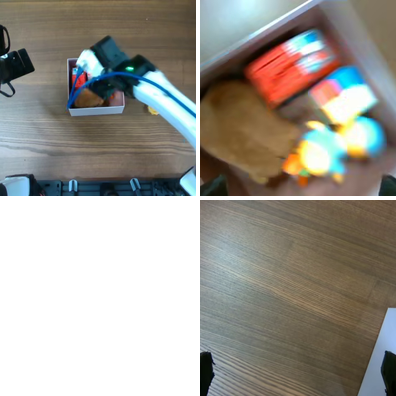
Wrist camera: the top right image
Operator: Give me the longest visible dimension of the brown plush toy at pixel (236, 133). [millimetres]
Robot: Measured along its longest side, the brown plush toy at pixel (236, 133) is about 87 millimetres.
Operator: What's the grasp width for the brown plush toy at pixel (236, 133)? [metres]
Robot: To grasp the brown plush toy at pixel (236, 133), the gripper must open about 0.062 metres.
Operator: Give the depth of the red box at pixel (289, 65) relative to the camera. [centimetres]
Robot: In camera coordinates, the red box at pixel (289, 65) has a depth of 19.0 centimetres.
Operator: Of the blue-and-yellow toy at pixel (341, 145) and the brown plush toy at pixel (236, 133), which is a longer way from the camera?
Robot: In terms of distance to the camera, between the blue-and-yellow toy at pixel (341, 145) and the brown plush toy at pixel (236, 133) the larger belongs to the blue-and-yellow toy.
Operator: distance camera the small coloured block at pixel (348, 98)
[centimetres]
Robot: The small coloured block at pixel (348, 98) has a depth from the camera of 21.6 centimetres.
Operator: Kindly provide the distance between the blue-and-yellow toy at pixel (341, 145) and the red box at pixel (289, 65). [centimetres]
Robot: The segment joining the blue-and-yellow toy at pixel (341, 145) and the red box at pixel (289, 65) has a length of 10.6 centimetres.
